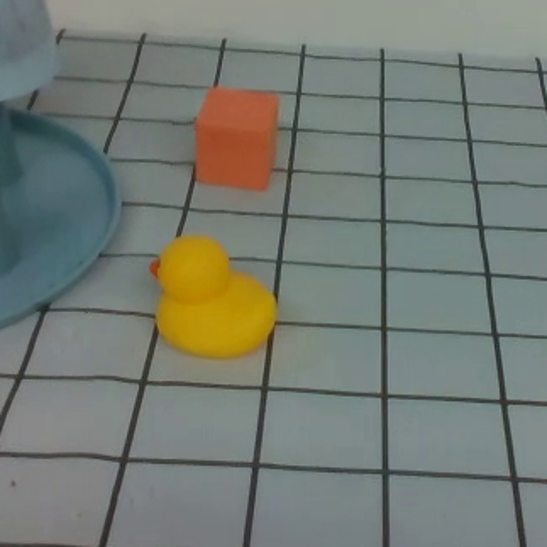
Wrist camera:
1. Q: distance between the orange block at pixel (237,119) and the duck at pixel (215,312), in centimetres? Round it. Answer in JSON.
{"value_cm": 11}
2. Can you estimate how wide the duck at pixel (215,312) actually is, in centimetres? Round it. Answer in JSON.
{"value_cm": 5}
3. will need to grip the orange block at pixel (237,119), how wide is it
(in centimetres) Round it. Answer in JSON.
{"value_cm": 3}
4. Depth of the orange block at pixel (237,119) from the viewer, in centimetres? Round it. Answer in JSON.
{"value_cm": 45}
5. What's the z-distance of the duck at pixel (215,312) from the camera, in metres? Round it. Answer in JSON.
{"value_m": 0.38}
